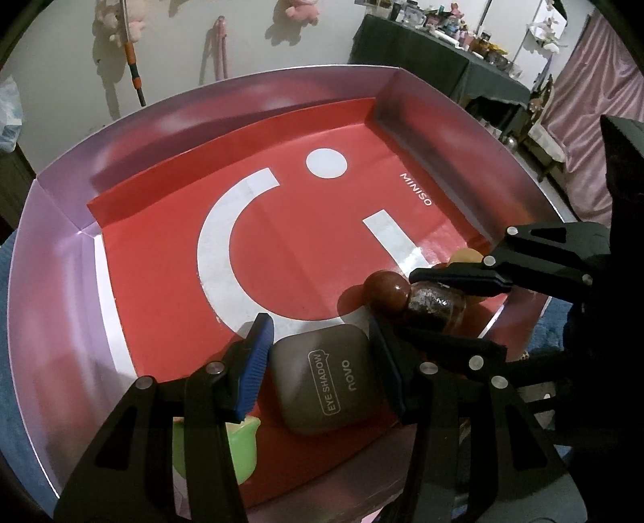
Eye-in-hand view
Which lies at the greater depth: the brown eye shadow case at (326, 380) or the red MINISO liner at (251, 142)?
the red MINISO liner
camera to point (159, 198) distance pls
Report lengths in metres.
0.149 metres
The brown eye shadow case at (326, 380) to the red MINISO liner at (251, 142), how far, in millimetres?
165 millimetres
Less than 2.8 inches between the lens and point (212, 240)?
no
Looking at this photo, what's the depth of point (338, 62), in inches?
43.8 inches
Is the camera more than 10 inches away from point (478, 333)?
no
